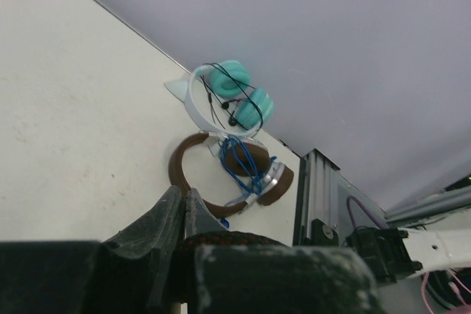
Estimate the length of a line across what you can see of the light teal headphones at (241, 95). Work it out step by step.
Actual span ≈ 14.7 cm
Edge pixels: (223, 61), (257, 123)
Apparent span = √((257 − 223)² + (123 − 61)²) = 71 px
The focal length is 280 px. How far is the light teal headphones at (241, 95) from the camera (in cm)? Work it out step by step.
Depth = focal length × actual span ÷ apparent span = 280 × 14.7 ÷ 71 = 58.0 cm
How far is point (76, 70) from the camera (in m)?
0.454
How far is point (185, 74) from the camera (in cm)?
59.8
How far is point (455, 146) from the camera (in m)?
0.601
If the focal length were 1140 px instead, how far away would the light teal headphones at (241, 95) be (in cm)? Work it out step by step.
Depth = focal length × actual span ÷ apparent span = 1140 × 14.7 ÷ 71 = 236.0 cm
